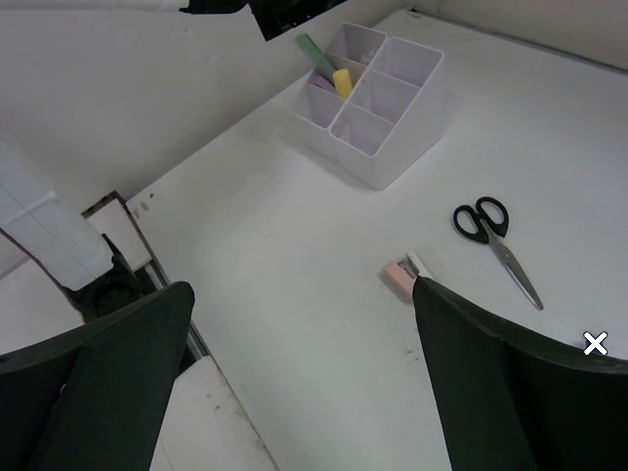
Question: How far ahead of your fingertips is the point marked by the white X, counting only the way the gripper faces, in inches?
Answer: 2.8 inches

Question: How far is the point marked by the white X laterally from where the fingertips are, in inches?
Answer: 10.5 inches to the right

